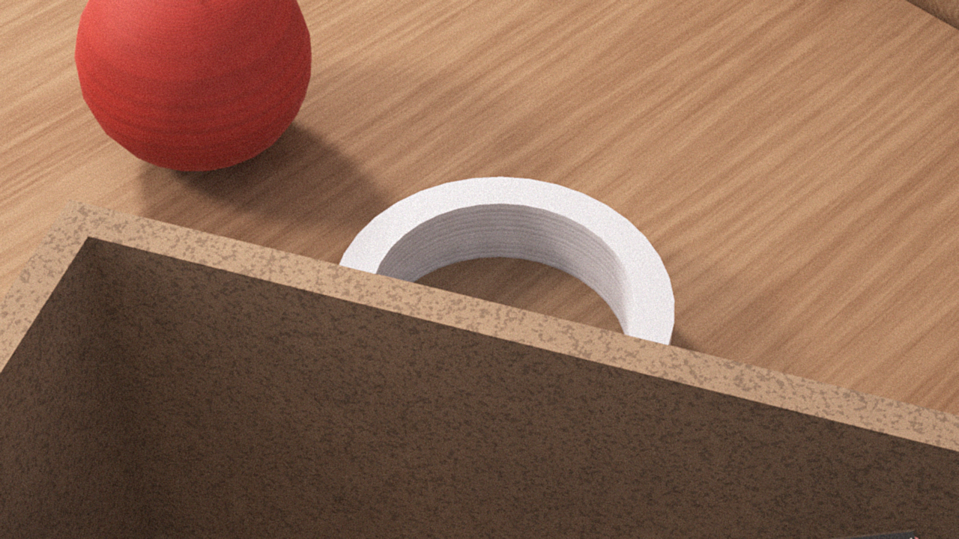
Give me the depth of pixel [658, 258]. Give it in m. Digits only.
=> 0.490
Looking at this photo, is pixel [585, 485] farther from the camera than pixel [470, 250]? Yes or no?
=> No.
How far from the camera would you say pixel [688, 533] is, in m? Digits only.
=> 0.375
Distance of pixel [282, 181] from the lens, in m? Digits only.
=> 0.543
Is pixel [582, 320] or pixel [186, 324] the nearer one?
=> pixel [186, 324]
